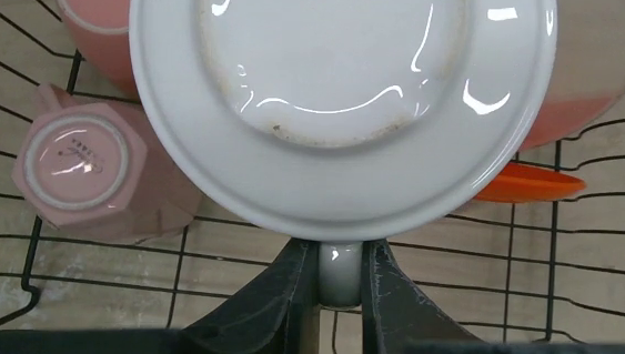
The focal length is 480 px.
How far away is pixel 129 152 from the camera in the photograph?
0.811 ft

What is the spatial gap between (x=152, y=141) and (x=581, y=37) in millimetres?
250

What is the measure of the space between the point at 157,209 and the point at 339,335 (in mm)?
180

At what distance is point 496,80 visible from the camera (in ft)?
0.345

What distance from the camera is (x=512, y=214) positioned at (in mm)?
384

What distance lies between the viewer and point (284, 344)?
0.073 meters

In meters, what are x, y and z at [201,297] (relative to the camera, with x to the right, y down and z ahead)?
(-0.081, 0.090, 0.372)

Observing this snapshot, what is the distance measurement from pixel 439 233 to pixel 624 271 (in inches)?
6.78

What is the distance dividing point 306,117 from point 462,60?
0.037 meters

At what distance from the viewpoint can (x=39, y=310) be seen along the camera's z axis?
36.8 centimetres

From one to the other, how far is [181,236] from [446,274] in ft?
0.684

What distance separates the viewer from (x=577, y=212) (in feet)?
1.297

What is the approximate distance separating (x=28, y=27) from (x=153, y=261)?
20.7cm

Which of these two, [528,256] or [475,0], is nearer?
[475,0]

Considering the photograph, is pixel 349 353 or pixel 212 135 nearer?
pixel 212 135

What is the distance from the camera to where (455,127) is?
10.7 centimetres

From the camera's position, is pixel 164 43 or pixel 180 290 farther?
pixel 180 290

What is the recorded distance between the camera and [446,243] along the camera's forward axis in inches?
15.03

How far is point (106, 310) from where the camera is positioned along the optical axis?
370 mm

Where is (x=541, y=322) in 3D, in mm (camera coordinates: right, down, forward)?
(190, 121, 382)

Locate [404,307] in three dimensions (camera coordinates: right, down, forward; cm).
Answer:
(1.6, 2.3, 8.4)
